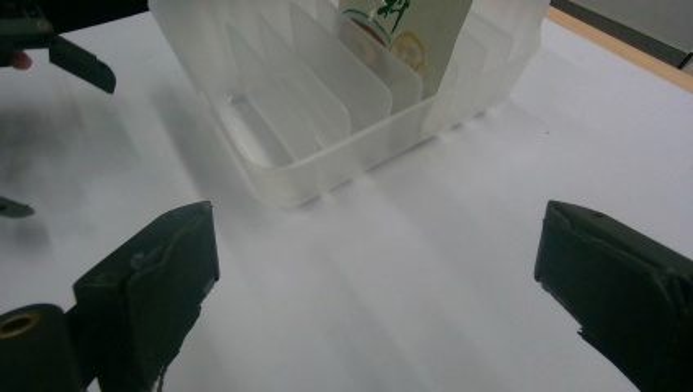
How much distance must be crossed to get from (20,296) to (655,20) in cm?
180.0

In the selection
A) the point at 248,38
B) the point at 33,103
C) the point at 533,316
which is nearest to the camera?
the point at 533,316

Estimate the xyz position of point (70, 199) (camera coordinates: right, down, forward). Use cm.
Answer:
(-18.6, 0.3, 23.8)

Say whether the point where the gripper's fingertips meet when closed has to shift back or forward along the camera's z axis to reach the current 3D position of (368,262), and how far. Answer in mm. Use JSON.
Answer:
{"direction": "forward", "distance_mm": 96}

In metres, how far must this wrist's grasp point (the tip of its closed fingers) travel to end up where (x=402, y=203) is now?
0.122

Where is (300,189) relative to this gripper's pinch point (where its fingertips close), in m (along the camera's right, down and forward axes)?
(-0.036, -0.010, 0.096)

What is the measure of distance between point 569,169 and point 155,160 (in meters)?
0.294

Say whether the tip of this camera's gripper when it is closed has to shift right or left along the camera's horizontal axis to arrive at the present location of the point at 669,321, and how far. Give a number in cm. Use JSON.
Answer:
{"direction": "right", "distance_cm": 4.3}

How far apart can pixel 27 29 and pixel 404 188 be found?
249 mm

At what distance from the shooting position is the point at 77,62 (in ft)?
0.735

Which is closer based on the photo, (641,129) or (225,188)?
(225,188)

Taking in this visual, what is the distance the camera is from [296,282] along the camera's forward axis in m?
0.203

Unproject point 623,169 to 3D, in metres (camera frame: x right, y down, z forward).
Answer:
(0.193, -0.018, 0.245)

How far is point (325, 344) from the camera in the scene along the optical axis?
0.184 meters

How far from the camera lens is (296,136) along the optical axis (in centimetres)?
26.4

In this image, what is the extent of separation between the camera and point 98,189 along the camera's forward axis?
242 mm

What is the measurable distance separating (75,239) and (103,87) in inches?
4.07

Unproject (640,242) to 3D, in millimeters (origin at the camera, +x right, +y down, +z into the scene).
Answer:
(55, 9, 67)

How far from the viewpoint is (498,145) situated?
10.21 inches

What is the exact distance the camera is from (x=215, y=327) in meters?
0.189

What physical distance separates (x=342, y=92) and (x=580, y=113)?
0.621 ft

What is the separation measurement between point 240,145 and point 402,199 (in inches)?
4.93

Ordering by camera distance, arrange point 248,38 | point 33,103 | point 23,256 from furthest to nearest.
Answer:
1. point 33,103
2. point 248,38
3. point 23,256

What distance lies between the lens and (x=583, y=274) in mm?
72

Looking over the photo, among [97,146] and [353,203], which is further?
[97,146]

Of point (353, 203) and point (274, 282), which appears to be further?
point (353, 203)

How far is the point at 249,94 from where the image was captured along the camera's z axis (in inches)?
11.37
